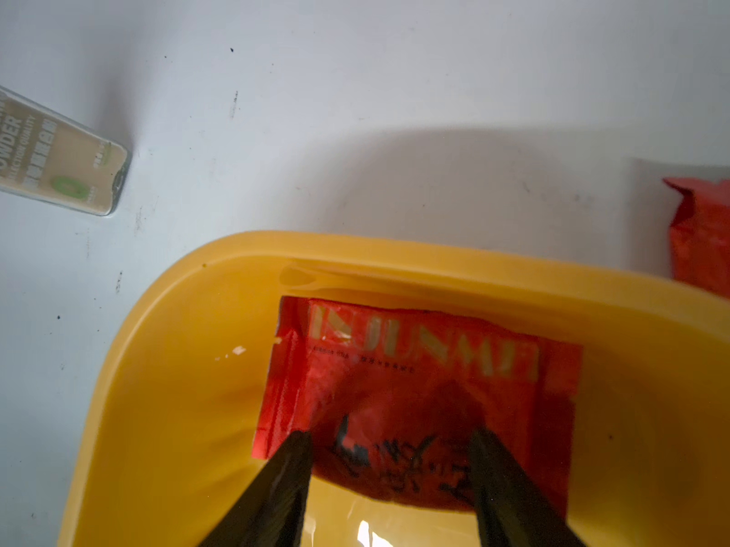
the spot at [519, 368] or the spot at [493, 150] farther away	The spot at [493, 150]
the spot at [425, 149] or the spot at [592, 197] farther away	The spot at [425, 149]
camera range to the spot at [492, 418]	8.0 centimeters
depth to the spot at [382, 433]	8.4 centimeters
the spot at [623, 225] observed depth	10.0 centimeters
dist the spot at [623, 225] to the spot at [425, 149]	7.7 centimeters
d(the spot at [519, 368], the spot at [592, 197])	6.7 centimeters
